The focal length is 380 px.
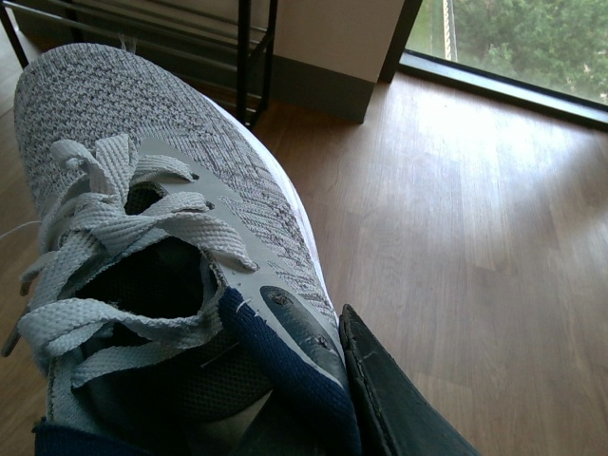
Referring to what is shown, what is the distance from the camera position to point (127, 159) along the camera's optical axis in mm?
114

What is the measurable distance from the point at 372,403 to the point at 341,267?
642 mm

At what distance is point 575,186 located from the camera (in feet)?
3.289

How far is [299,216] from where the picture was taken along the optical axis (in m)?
0.141

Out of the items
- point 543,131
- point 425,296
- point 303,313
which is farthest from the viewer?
point 543,131

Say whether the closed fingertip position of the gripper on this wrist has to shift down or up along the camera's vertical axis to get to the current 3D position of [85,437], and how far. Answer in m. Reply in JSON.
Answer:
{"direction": "down", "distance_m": 0.021}

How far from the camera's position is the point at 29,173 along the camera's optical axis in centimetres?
14.5

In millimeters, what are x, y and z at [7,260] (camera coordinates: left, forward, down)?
(487, 614, 47)

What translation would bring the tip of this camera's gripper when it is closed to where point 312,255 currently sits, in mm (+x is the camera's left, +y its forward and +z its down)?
(5, 30, -15)

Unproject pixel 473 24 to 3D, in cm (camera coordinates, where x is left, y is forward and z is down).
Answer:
(-53.7, 118.9, -66.1)

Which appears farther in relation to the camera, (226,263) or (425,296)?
(425,296)

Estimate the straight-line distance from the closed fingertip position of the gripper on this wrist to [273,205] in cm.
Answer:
5.0

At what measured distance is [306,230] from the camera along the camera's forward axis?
0.141 meters

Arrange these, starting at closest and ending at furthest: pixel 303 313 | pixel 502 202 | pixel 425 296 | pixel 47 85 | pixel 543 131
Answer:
pixel 303 313 → pixel 47 85 → pixel 425 296 → pixel 502 202 → pixel 543 131

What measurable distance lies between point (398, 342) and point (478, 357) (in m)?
0.141

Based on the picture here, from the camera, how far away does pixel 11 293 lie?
582 millimetres

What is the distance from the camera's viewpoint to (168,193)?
0.111m

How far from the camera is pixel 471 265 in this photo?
76.0cm

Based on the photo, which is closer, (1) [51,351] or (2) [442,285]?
(1) [51,351]

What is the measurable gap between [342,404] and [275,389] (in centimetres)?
1.2

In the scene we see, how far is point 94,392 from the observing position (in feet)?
0.304

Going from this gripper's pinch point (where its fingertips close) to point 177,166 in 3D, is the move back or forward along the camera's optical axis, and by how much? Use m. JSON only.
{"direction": "forward", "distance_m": 0.023}

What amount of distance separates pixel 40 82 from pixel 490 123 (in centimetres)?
120.7

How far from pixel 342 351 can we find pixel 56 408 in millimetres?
66

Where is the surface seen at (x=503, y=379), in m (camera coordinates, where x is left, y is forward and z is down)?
(-0.330, 0.623, 0.245)

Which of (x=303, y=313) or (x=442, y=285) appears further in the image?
(x=442, y=285)

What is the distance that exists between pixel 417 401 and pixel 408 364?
0.596m
